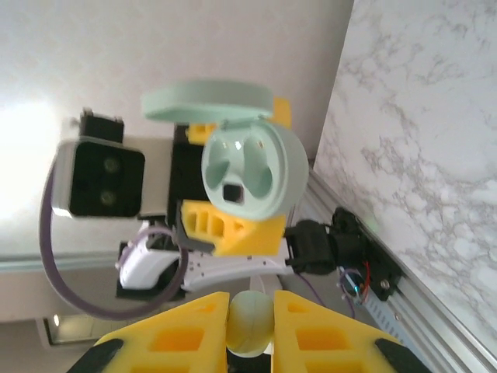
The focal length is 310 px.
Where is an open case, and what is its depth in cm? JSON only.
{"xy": [250, 176], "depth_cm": 12.2}
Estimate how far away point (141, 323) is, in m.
0.07
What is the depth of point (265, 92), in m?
0.10
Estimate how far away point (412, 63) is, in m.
0.45
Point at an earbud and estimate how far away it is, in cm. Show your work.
Position in the image: (250, 320)
Opposite edges: (248, 356), (252, 290)
Size in pixels = sqrt((252 - 248)**2 + (356 - 290)**2) = 66 px
Real size ~ 1.8 cm
Depth = focal length * real size / size in pixels = 310 * 1.8 / 66 = 8.5 cm
